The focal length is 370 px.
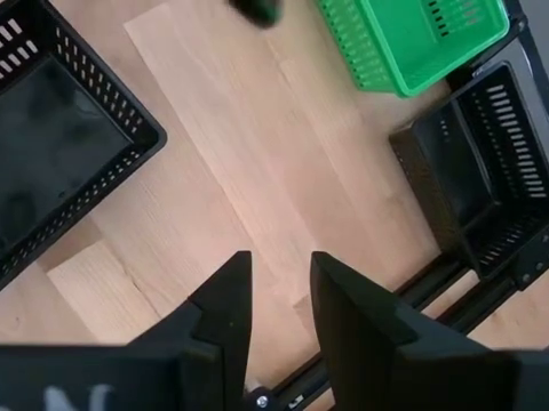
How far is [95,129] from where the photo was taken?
25.3 centimetres

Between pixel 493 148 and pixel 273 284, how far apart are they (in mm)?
249

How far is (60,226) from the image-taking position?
20.7 cm

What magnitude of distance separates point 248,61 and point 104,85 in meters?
0.115

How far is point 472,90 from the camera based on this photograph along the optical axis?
0.353 meters

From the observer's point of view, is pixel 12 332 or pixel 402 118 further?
pixel 402 118

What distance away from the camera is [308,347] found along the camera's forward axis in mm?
344

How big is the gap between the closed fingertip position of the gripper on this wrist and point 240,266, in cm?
2.1

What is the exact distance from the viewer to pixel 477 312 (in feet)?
1.229

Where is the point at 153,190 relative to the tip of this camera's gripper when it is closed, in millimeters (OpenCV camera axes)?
(-93, -30, 162)

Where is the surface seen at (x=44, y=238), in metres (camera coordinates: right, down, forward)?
(-0.137, 0.019, 0.210)

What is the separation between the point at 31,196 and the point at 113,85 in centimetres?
10.0

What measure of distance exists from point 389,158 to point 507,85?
0.113m

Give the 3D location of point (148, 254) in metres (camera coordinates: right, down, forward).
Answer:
(-0.096, 0.037, 0.274)

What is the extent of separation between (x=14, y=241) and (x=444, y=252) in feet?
1.233

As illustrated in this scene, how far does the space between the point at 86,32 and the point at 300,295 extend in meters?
0.268

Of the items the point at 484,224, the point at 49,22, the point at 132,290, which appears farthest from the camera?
the point at 484,224

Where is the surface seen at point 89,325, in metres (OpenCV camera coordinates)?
(-0.138, 0.090, 0.265)

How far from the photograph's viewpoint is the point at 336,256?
345 millimetres

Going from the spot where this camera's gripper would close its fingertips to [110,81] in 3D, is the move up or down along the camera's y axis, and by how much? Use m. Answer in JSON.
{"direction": "up", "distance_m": 0.093}

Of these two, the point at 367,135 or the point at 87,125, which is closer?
the point at 87,125

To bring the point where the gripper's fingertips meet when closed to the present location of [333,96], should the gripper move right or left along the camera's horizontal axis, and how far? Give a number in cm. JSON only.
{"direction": "right", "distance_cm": 4.8}

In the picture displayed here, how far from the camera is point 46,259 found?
0.810 feet

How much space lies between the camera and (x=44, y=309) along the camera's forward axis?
0.248 meters

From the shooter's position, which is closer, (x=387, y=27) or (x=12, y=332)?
(x=12, y=332)

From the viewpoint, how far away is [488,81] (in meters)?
0.340

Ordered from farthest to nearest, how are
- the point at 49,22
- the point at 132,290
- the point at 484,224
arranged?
the point at 484,224, the point at 132,290, the point at 49,22
